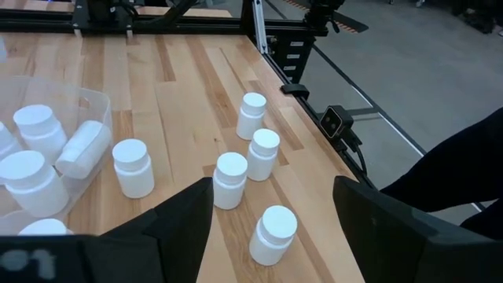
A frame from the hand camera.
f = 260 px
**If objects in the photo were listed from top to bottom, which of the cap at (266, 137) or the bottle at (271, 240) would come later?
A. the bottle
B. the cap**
A

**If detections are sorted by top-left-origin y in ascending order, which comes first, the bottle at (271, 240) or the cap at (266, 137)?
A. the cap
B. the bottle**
A

